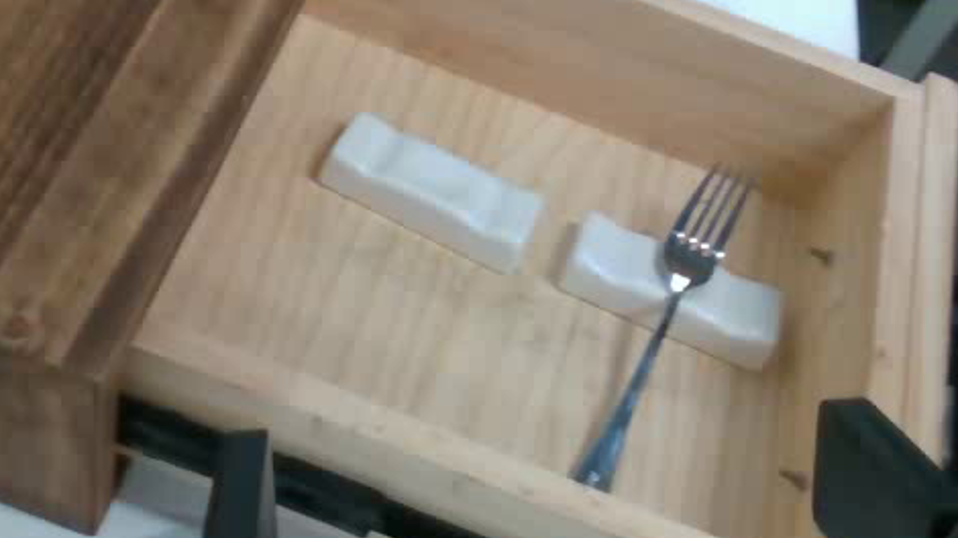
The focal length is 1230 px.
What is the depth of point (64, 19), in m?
0.484
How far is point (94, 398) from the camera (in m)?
0.423
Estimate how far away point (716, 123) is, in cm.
64.3
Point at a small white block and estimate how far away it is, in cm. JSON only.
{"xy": [394, 174], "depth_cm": 59.1}
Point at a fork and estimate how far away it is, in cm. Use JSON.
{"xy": [694, 247], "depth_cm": 60.4}
